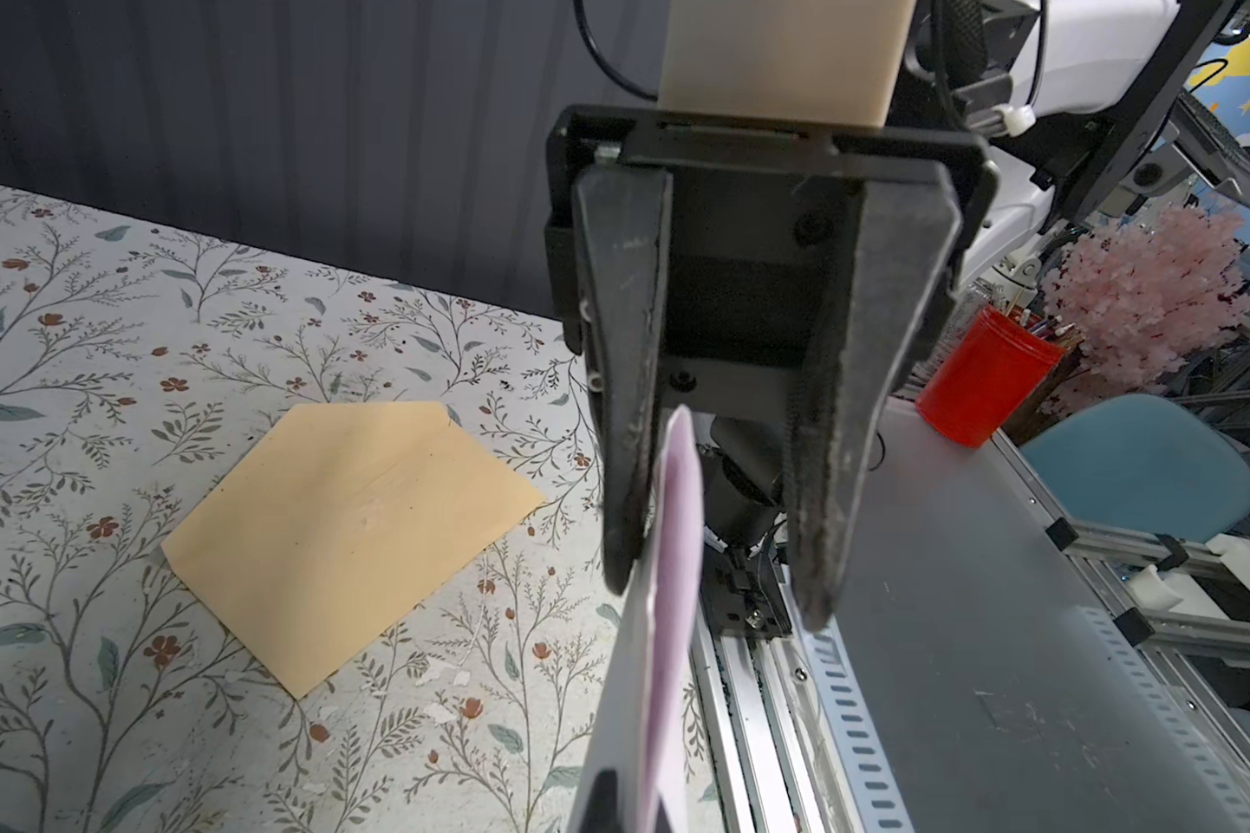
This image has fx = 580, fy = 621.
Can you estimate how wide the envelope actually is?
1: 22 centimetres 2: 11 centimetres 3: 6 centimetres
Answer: 1
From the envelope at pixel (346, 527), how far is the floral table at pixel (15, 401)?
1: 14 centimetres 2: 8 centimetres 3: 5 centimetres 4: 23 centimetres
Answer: 4
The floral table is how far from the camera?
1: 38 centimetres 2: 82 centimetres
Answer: 1
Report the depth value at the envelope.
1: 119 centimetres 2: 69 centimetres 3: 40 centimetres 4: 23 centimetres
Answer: 3
